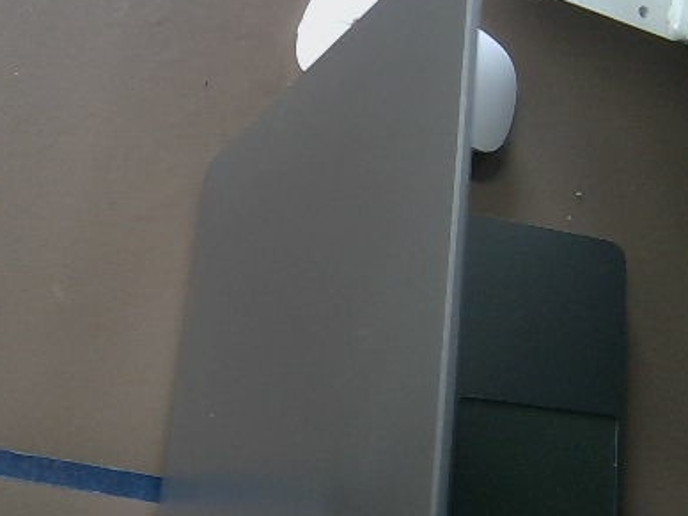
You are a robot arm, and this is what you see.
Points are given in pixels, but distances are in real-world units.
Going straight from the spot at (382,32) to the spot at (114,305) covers 180 mm.
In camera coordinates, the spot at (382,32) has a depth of 197 mm.
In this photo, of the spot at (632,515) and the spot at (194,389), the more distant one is the spot at (632,515).
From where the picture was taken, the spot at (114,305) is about 326 mm away.
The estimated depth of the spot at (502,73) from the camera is 405 mm.
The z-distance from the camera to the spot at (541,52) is 427 mm.
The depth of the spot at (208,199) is 330 mm.
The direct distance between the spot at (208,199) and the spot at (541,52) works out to 199 mm.
